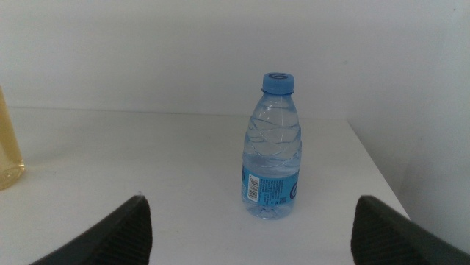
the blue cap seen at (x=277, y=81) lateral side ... Right.
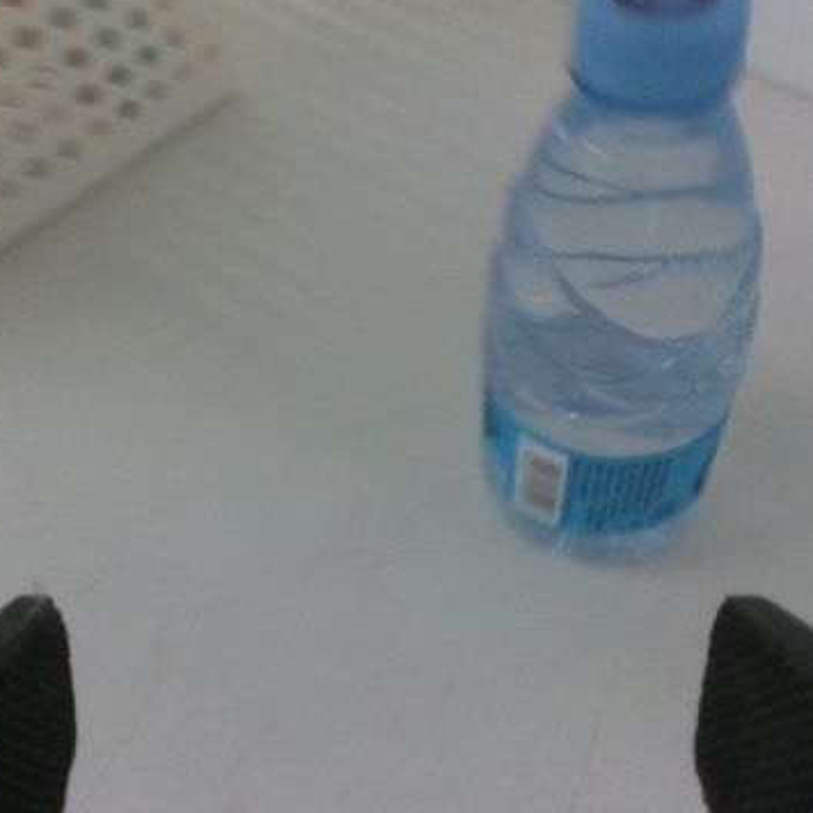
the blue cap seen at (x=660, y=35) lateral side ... Right.
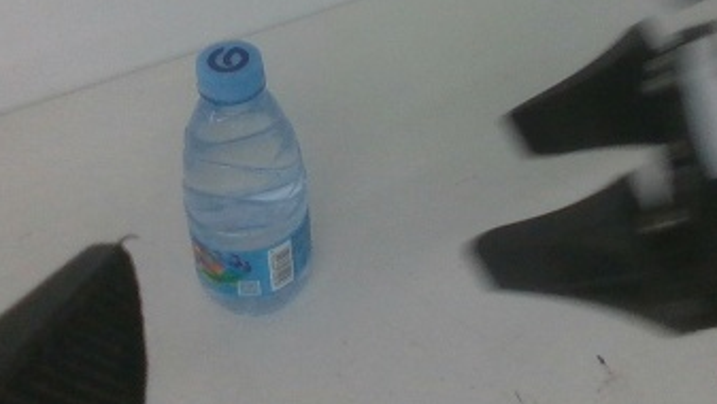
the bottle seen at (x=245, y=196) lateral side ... Left.
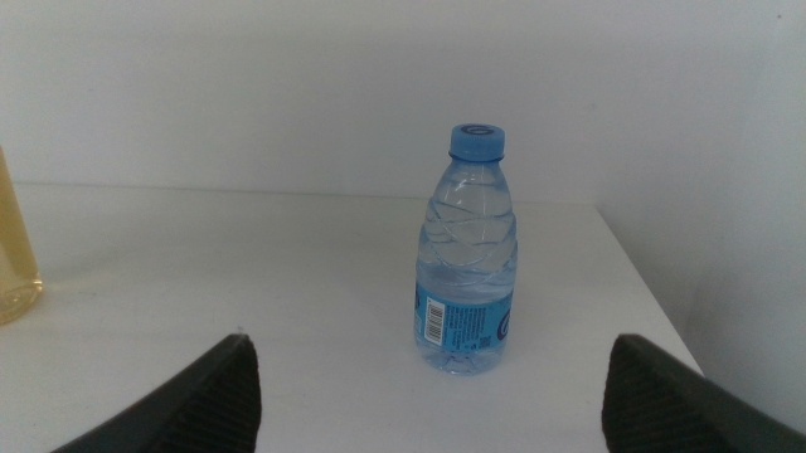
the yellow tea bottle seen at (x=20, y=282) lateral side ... Left.
